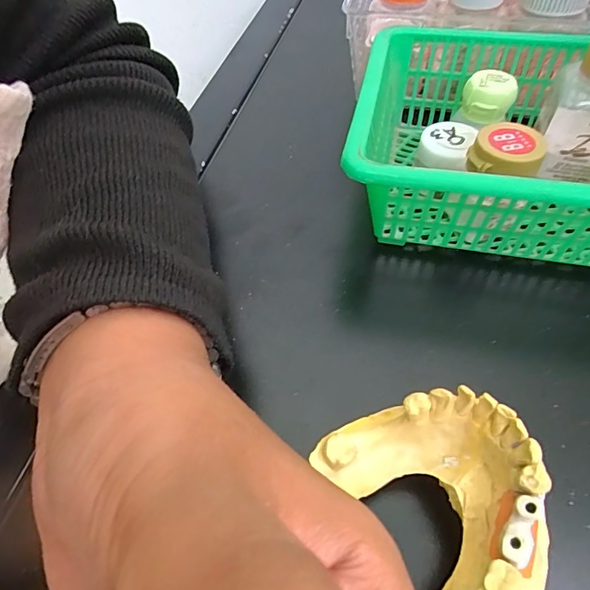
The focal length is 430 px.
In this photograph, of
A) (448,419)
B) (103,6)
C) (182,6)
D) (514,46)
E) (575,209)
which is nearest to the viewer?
(448,419)

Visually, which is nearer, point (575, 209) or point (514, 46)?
point (575, 209)

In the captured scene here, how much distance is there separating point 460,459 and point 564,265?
0.121m

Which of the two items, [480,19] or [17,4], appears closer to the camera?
[17,4]

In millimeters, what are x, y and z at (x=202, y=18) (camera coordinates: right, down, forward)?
(-130, -388, 608)

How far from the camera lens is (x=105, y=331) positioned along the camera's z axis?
11.1 centimetres

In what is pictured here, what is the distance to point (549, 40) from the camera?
8.78 inches

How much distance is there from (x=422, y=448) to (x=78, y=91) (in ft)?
0.628

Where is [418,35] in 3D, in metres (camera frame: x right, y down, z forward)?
(0.067, -0.142, 0.237)

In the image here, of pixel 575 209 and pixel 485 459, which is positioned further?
pixel 575 209

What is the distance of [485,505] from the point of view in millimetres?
131

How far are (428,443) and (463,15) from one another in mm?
229

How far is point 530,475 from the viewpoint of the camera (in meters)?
0.117

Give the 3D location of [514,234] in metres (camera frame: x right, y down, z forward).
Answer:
(0.097, -0.027, 0.192)

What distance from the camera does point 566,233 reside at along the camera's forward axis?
0.185 meters

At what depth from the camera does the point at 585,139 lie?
0.208 m

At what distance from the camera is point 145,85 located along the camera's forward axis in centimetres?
19.0

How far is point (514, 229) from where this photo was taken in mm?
189

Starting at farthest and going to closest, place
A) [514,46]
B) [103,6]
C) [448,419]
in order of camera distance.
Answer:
1. [514,46]
2. [103,6]
3. [448,419]

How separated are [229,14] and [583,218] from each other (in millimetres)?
580

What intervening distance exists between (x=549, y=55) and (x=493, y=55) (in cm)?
2.8

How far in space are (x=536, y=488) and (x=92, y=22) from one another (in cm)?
25.0

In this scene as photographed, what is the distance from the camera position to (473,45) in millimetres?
236
